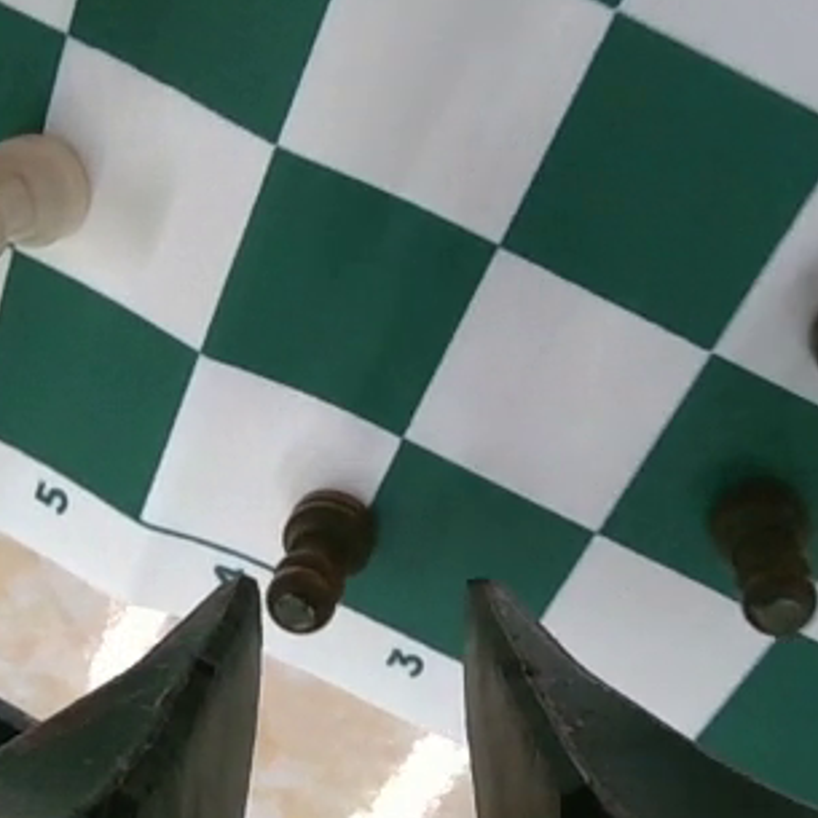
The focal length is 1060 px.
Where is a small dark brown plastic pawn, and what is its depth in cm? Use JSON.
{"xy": [325, 537], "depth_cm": 17.9}
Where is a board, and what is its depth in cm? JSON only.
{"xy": [492, 127], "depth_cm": 15.4}
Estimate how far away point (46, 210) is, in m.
0.162
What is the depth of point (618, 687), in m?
0.194
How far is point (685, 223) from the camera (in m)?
0.155
